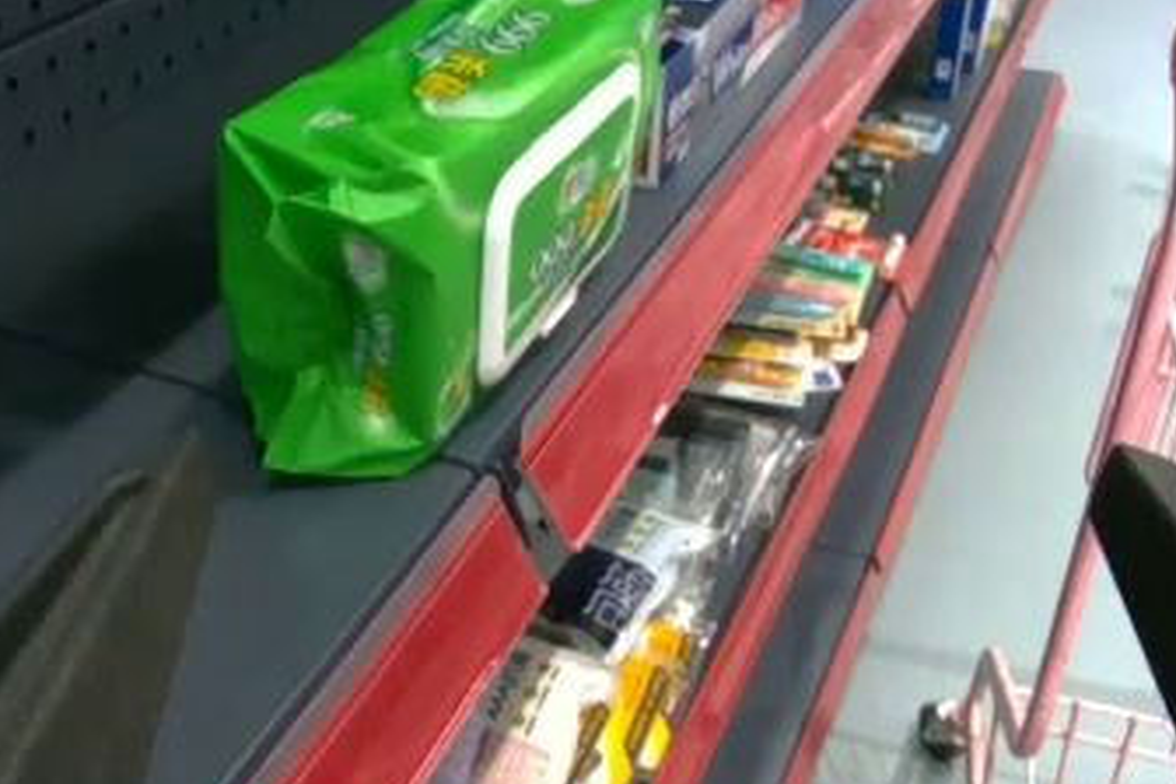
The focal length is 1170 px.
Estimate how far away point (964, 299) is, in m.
1.822
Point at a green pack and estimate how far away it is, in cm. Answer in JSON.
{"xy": [425, 173], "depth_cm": 29.6}
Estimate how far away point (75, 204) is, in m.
0.522
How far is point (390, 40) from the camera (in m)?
0.367
